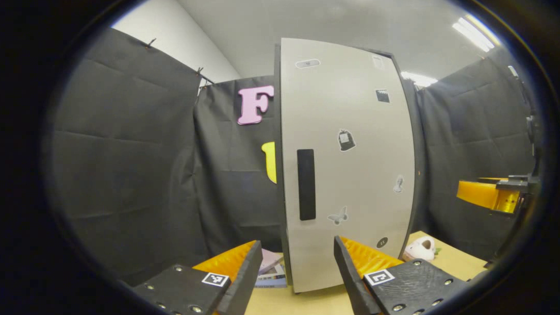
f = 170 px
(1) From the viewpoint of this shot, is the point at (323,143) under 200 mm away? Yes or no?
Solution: no
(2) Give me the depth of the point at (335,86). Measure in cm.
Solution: 39.4
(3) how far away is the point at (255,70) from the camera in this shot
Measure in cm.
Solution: 271.7
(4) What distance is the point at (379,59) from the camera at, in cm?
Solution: 38.6
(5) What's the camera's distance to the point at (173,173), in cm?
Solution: 87.5
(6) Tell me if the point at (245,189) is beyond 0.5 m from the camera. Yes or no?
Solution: yes
